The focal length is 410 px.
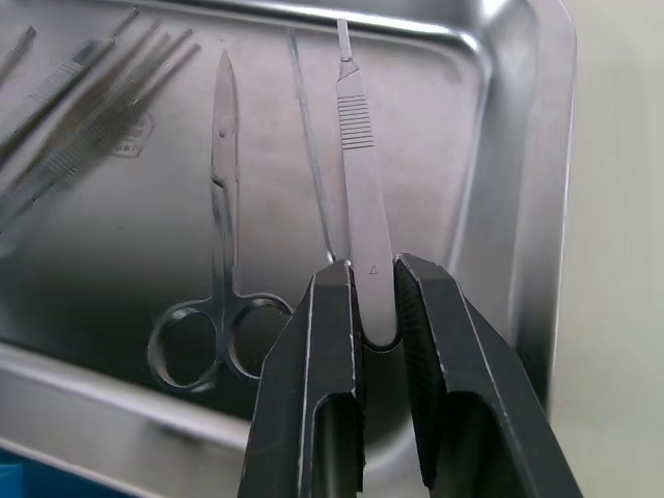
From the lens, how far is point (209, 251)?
0.429ft

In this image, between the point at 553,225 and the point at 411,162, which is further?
the point at 411,162

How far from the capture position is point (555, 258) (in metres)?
0.095

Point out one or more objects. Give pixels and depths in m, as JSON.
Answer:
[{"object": "flat silver handled instrument", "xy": [358, 156], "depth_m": 0.114}]

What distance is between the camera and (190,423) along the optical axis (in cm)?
10.7

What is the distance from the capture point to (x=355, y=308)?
80 mm

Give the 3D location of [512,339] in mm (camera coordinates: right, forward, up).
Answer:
(45, 102, -23)

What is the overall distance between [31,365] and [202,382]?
5.0 cm

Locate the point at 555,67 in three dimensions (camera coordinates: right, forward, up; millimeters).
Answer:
(65, 119, 52)

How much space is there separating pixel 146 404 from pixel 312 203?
7.6cm

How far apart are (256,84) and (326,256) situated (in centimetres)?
8.0

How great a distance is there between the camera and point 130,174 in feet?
0.490

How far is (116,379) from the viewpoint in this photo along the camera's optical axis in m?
0.112

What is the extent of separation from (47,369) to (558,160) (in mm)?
150

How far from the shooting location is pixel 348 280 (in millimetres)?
83

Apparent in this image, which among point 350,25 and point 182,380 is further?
point 350,25

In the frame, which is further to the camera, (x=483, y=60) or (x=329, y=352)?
(x=483, y=60)

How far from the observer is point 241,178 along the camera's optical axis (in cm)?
14.3
